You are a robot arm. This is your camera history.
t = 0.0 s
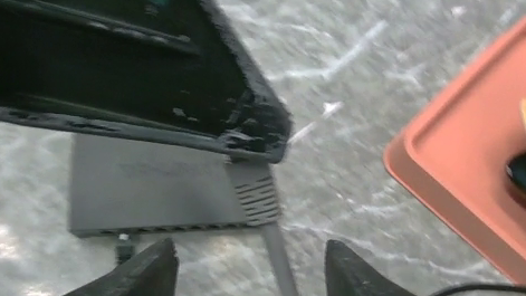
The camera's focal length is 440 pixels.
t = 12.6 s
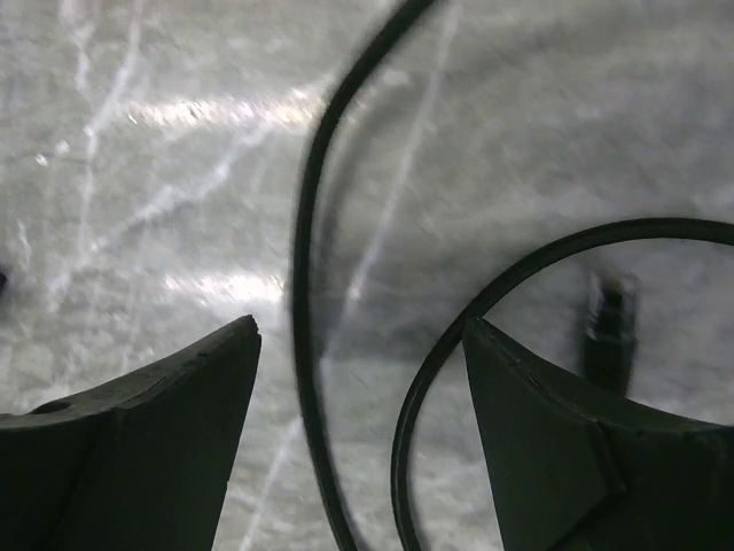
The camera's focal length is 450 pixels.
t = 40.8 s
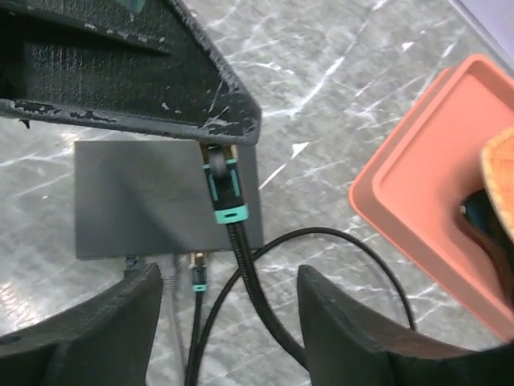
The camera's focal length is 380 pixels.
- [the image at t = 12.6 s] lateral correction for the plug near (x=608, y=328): right by 3 inches
